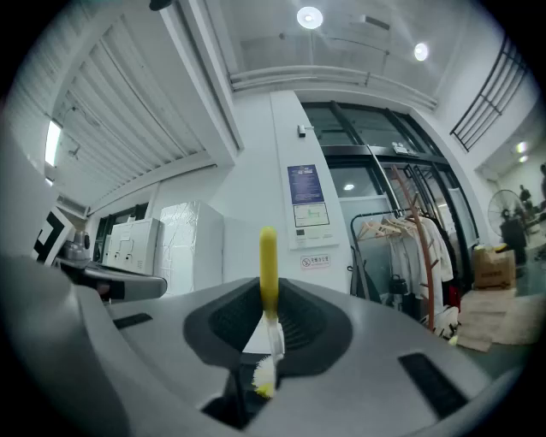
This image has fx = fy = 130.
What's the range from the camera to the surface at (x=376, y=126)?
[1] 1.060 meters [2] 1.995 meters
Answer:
[2] 1.995 meters
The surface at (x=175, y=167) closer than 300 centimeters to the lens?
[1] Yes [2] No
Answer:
[1] Yes
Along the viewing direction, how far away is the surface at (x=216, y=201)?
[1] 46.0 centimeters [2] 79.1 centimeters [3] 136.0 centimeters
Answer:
[3] 136.0 centimeters
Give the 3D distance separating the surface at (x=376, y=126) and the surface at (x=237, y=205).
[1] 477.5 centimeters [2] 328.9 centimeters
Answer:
[2] 328.9 centimeters
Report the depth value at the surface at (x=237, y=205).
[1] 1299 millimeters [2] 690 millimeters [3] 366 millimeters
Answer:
[1] 1299 millimeters
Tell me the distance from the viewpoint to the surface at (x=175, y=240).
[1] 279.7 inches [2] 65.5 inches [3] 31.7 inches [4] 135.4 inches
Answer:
[3] 31.7 inches
